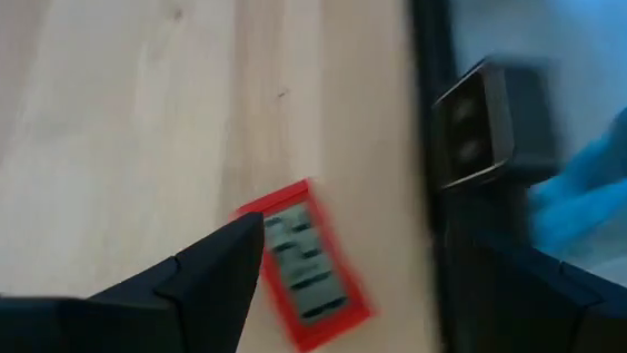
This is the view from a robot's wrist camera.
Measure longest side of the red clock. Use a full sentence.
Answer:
The span of the red clock along its longest direction is 0.061 m.
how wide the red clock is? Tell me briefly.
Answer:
Measured across, the red clock comes to 0.032 m.
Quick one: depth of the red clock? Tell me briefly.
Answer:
The depth at the red clock is 0.145 m.
